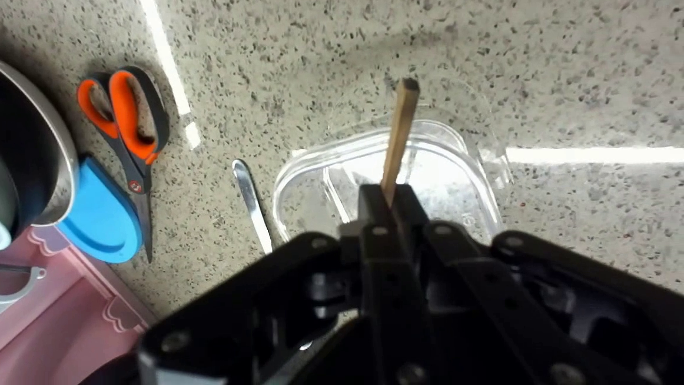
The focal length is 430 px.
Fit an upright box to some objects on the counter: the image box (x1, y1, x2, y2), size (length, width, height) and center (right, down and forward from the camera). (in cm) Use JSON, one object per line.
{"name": "orange and black scissors", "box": [77, 66, 170, 263], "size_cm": [16.5, 7.6, 1.6], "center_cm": [-16.1, -2.2, 35.1]}

